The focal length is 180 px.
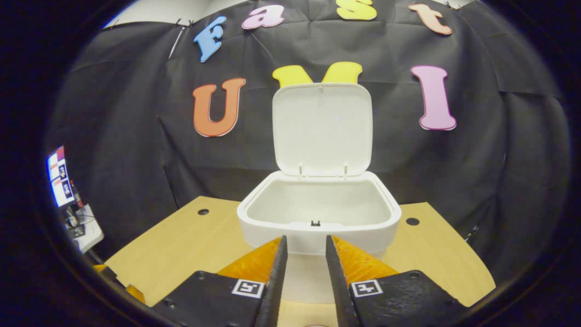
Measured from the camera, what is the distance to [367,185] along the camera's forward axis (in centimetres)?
29.5

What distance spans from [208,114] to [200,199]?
48.9cm

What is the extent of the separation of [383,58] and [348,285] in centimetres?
74.8

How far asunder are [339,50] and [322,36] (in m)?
0.113

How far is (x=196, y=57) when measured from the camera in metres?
0.700

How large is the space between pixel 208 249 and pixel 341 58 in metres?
0.892

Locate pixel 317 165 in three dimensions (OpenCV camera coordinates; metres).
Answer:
(0.053, 0.004, 0.339)

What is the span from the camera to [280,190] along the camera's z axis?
13.18 inches

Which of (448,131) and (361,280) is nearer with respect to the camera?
(361,280)

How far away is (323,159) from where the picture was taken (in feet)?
1.090

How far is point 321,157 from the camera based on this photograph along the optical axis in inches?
13.05

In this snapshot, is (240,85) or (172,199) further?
(172,199)

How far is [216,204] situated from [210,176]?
16.1 centimetres

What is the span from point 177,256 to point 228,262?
0.614 ft

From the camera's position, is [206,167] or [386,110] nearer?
[386,110]

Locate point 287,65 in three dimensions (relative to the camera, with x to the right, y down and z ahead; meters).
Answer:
(-0.025, -0.446, 0.609)

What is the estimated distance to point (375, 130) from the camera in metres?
0.568

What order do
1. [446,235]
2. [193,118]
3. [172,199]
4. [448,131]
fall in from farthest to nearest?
1. [172,199]
2. [193,118]
3. [448,131]
4. [446,235]

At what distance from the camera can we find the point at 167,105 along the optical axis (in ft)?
2.550

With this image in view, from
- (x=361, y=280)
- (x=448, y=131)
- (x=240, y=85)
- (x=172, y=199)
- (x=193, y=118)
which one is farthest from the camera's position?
(x=172, y=199)

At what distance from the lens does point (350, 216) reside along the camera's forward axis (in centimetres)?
32.3

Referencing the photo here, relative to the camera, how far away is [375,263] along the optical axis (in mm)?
85

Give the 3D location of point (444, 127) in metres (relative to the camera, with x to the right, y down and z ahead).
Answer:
(0.560, -0.152, 0.449)
